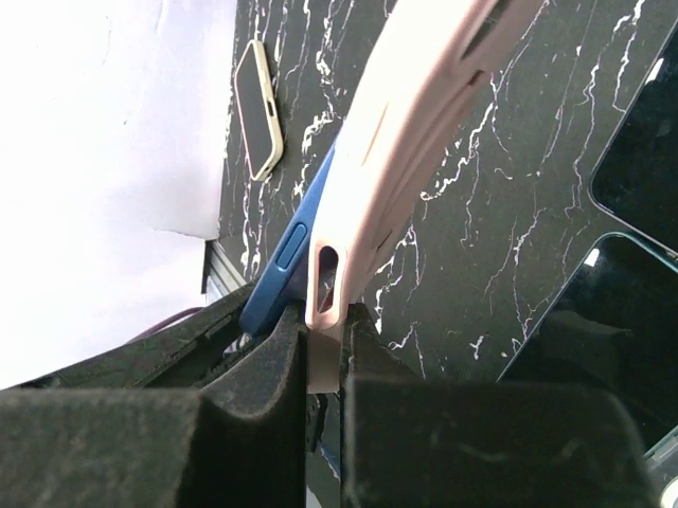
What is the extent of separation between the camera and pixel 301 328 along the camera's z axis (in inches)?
4.54

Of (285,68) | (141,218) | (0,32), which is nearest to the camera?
(285,68)

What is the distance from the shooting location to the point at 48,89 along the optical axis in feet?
1.825

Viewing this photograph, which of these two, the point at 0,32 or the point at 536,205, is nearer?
the point at 536,205

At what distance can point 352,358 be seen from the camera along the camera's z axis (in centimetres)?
9.4

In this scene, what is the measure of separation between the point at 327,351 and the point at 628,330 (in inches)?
5.84

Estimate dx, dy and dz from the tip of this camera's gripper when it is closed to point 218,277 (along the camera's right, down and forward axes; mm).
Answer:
(-181, 18, 562)

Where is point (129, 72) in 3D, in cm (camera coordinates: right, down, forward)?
(-26.5, -23.1, 59.1)

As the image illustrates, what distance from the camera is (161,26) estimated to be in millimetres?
587

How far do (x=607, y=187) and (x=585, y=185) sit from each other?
0.047 feet

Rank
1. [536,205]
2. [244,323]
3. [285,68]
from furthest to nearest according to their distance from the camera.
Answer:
[285,68]
[536,205]
[244,323]

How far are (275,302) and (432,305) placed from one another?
19.0cm

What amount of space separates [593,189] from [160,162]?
0.583 meters

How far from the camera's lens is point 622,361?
0.194 metres

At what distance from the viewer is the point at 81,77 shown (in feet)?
1.863

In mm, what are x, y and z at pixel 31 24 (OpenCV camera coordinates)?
(-347, -259, 527)

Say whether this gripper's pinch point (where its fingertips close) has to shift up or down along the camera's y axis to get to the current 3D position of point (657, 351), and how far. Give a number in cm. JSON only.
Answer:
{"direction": "down", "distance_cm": 2.1}

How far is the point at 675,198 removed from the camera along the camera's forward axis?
0.174 m

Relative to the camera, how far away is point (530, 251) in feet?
0.779

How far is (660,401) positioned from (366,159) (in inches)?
6.82

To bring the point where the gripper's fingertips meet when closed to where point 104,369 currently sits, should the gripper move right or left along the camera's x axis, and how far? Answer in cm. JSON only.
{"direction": "left", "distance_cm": 6.6}

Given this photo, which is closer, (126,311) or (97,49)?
(97,49)

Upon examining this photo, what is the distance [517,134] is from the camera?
242 mm

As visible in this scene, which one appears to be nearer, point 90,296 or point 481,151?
point 481,151

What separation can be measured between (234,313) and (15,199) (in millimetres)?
572

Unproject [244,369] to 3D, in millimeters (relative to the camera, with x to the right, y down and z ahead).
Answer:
(-18, 22, 89)

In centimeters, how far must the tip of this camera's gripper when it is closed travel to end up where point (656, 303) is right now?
13.6
